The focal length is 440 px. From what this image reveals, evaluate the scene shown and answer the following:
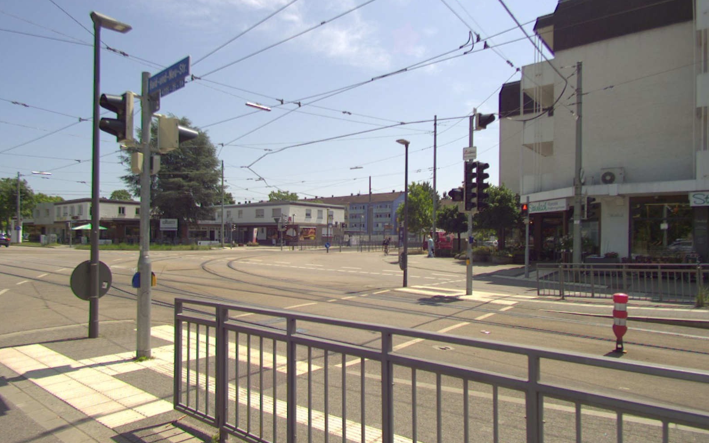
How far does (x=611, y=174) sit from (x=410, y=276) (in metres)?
9.65

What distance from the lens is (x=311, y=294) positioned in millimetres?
11385

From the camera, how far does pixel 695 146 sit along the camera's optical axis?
57.7ft

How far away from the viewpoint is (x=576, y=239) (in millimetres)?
17961

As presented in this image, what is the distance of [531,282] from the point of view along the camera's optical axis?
56.3 feet

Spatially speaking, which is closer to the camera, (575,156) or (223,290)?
(223,290)

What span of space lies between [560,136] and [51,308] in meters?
20.9

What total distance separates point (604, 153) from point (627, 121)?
151 centimetres

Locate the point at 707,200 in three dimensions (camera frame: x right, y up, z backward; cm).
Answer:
(1259, 70, -1680)

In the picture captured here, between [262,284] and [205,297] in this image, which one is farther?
[262,284]

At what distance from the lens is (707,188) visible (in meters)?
16.8

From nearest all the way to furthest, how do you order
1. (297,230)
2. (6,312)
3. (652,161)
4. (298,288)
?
(6,312), (298,288), (652,161), (297,230)

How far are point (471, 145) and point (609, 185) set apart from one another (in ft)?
29.4

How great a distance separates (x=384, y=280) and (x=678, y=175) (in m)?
12.7

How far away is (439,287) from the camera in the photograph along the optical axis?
45.1 ft

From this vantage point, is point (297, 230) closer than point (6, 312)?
No

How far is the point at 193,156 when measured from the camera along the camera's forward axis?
203 feet

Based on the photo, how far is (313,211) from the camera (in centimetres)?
7423

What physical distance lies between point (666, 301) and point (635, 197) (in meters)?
9.20

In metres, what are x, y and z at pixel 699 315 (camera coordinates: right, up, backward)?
(6.38, -1.70, -8.65)

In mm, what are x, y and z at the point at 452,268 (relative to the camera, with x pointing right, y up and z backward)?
(4917, -2336, -22757)

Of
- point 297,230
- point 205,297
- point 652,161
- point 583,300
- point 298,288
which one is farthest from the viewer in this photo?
point 297,230

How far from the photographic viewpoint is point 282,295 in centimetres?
1111
